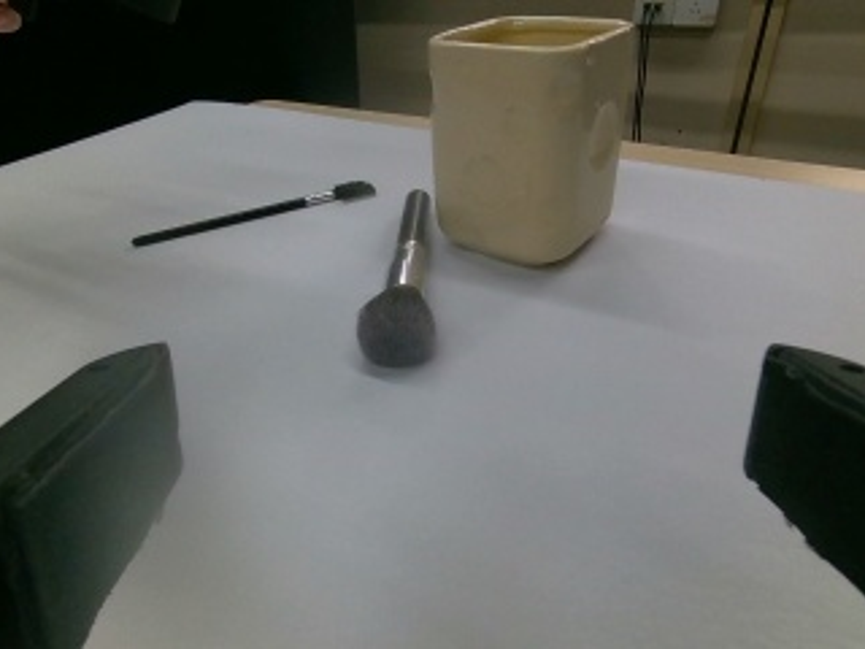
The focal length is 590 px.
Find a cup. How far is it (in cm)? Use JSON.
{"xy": [528, 74], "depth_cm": 25.2}
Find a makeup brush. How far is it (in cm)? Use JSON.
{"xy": [393, 320], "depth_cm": 24.3}
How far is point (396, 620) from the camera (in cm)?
16.2
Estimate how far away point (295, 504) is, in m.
0.20
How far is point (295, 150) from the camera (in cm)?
50.4
